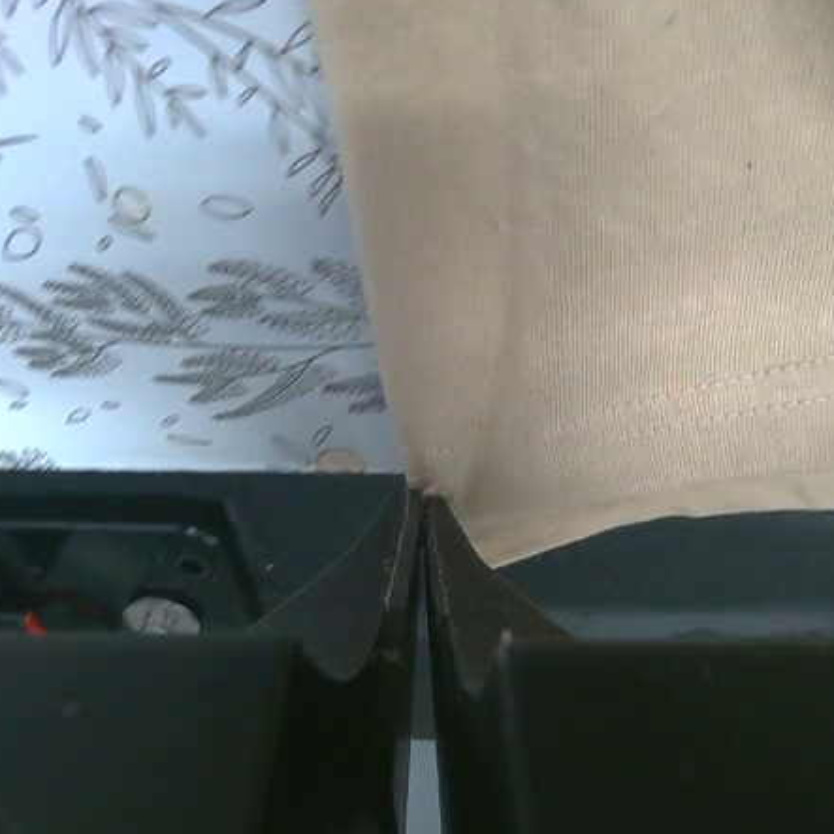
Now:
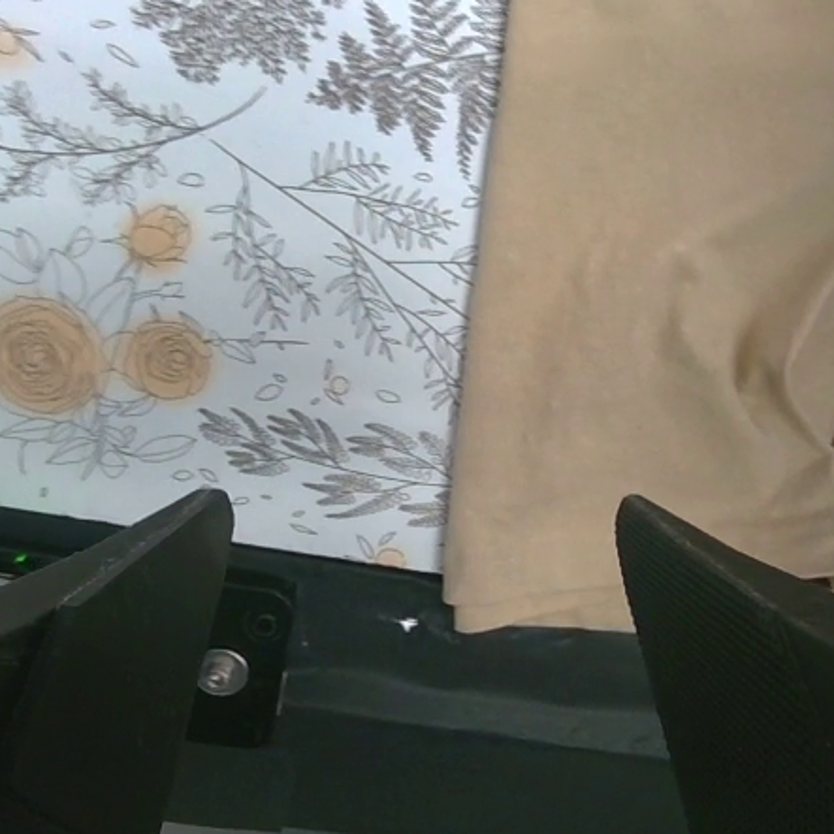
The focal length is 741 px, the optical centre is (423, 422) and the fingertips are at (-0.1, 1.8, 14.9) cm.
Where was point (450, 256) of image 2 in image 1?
out of view
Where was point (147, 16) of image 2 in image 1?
out of view
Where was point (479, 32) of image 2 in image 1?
out of view
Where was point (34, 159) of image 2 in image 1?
out of view
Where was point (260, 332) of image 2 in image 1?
out of view
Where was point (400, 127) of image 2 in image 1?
out of view
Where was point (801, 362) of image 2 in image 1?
out of view
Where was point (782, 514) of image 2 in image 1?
out of view
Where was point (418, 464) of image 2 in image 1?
[329, 315]
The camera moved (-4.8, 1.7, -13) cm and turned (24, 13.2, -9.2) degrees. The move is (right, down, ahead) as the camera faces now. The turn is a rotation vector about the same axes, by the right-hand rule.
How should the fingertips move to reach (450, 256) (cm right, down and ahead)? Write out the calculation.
Same point in image 1: out of view, so can't triangulate
Depth by eye ≈ 23.7 cm
Right of the camera = (x - centre x) * depth / focal length = (450 - 423) * 23.7 / 741 = 0.9 cm
Down from the camera = (y - centre y) * depth / focal length = (256 - 422) * 23.7 / 741 = -5.3 cm
From the fingertips = (right, down, depth) - fingertips = (0.9, -5.3, 23.7) - (-0.1, 1.8, 14.9) = (1.0, -7.1, 8.8) cm
Between the fingers? no
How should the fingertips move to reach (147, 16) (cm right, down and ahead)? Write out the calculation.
Same point in image 1: out of view, so can't triangulate
Depth by eye ≈ 21.2 cm
Right of the camera ≈ -8.0 cm
Down from the camera ≈ -11.8 cm
From the fingertips = (right, down, depth) - fingertips = (-8.0, -11.8, 21.2) - (-0.1, 1.8, 14.9) = (-7.9, -13.6, 6.3) cm
Between the fingers? no
